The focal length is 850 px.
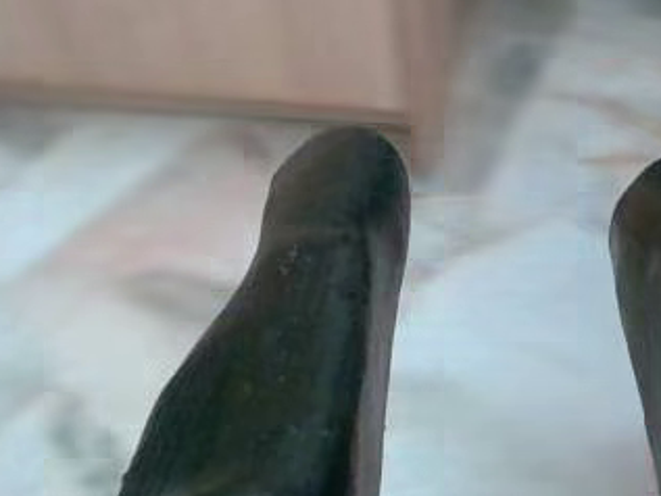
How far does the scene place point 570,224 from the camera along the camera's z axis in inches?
32.33

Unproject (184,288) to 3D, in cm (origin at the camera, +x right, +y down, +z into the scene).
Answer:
(-14.0, 3.7, 84.6)

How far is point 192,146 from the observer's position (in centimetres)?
94.6

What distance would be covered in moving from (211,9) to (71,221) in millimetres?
287

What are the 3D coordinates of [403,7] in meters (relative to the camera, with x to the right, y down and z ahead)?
(0.059, -0.204, 0.700)

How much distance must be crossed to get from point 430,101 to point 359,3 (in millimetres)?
148

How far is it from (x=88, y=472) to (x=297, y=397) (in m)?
0.746

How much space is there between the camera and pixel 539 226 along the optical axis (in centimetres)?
82.6

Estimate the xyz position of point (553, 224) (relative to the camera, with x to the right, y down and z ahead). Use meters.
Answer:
(0.220, -0.023, 0.824)

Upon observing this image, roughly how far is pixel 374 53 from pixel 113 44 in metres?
0.257

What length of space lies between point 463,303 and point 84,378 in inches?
13.77

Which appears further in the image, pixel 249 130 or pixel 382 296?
pixel 249 130

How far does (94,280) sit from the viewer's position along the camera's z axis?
0.867 m

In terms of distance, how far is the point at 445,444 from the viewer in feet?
2.359

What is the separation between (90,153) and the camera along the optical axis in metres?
0.961

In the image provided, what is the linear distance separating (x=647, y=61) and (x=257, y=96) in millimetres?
450

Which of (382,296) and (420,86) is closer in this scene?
(382,296)

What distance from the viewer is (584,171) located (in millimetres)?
851

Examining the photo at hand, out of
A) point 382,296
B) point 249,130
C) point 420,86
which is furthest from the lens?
point 249,130

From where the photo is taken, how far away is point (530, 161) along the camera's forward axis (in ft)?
2.861

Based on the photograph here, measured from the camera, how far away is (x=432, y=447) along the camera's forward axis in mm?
721

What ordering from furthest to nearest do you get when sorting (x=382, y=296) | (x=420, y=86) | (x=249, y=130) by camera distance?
(x=249, y=130) → (x=420, y=86) → (x=382, y=296)
